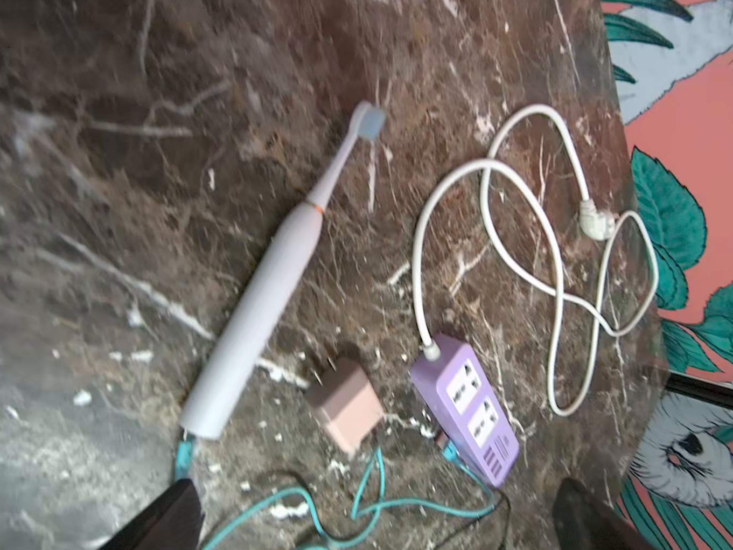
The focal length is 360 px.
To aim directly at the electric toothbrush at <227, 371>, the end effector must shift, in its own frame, down.
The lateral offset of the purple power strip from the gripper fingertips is 7 centimetres to the right.
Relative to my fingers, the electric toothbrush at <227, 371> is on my left.
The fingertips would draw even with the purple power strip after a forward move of 17 centimetres.
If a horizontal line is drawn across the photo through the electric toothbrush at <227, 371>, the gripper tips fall below it.
